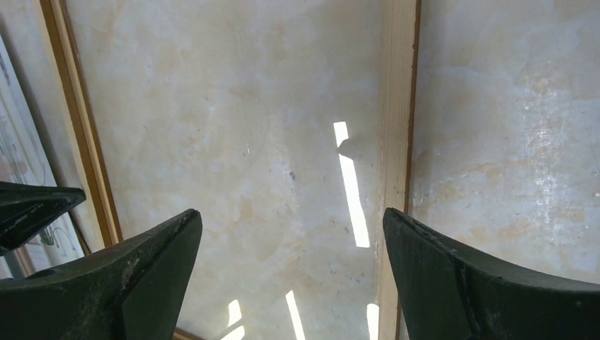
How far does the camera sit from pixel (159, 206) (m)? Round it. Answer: 0.31 m
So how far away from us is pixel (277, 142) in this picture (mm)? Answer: 227 mm
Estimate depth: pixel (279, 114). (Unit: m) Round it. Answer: 0.22 m
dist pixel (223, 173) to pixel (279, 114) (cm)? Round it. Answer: 8 cm
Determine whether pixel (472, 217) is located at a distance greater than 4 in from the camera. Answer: yes
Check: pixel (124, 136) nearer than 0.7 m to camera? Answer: yes
